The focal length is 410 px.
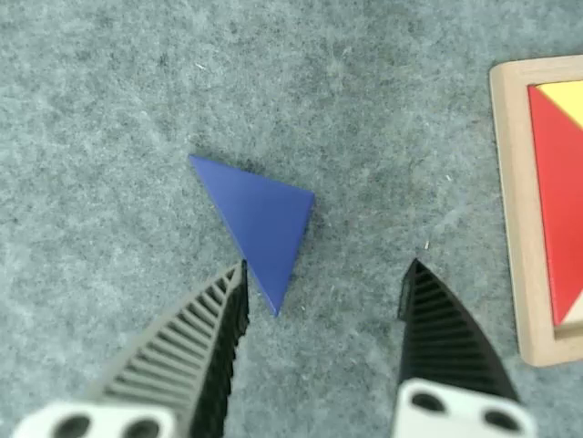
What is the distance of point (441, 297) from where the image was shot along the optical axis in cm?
10.6

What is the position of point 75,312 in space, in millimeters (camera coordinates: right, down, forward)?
(-78, 34, 150)

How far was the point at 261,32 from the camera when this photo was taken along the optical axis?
160 mm

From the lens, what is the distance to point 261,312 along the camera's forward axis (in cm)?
15.9

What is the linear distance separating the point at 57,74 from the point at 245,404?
0.463ft

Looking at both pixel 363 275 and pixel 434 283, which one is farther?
pixel 363 275

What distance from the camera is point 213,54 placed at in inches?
6.20

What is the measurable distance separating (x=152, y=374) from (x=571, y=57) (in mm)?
191

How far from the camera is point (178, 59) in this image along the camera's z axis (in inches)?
6.14

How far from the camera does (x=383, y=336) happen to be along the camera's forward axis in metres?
0.165

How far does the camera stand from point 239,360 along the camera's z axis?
0.158 meters

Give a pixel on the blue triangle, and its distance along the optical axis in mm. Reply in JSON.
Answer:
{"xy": [260, 220], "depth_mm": 149}

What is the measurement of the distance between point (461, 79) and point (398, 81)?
2.7 cm

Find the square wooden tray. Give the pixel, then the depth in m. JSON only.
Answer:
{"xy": [510, 182], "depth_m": 0.166}

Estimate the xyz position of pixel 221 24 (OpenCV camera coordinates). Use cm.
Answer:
(-2.6, -7.5, 15.8)

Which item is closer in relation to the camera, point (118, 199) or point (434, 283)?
point (434, 283)

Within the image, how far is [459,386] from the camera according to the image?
7.9 cm

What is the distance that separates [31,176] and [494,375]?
157 mm
